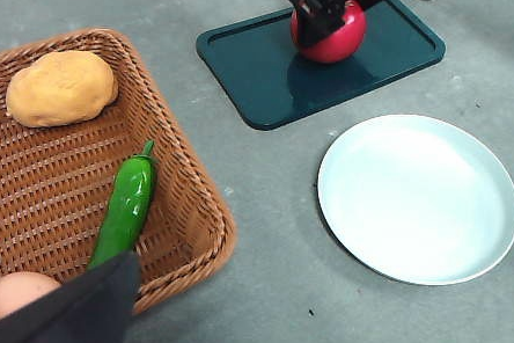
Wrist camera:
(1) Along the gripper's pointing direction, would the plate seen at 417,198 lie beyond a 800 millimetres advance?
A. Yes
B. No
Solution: B.
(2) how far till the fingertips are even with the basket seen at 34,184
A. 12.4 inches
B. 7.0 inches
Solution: A.
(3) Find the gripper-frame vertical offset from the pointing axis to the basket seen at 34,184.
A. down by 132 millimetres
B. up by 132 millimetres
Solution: A.
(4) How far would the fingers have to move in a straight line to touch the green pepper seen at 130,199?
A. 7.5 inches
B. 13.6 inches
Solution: B.
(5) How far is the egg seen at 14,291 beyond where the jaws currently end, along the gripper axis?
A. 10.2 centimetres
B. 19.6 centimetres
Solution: B.
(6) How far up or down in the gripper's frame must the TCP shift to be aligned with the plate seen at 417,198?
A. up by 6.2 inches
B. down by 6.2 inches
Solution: B.
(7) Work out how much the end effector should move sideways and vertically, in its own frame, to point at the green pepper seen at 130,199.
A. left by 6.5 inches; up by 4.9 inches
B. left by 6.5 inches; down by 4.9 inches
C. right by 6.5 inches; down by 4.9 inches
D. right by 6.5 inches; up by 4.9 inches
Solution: B.
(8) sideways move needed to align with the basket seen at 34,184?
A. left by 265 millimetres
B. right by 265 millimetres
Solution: A.
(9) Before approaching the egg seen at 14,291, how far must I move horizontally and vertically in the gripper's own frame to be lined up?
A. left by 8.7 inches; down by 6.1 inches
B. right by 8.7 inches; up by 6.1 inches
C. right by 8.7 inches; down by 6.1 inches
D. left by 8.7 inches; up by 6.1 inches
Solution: A.
